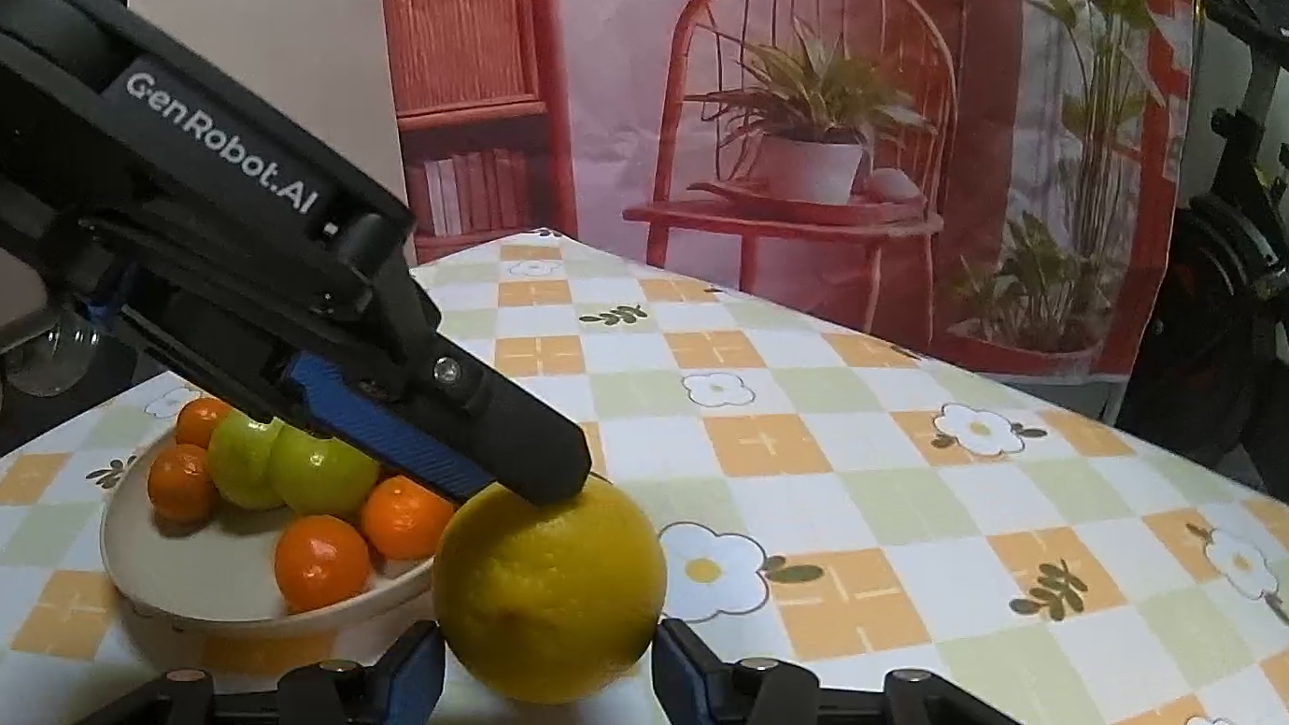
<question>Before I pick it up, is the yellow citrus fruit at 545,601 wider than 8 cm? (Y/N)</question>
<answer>N</answer>
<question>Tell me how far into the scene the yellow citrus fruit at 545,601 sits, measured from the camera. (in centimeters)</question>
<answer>12.7 cm</answer>
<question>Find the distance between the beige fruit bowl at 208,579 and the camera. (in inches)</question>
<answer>10.5 in</answer>
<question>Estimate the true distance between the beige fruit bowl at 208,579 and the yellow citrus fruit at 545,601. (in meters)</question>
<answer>0.201 m</answer>
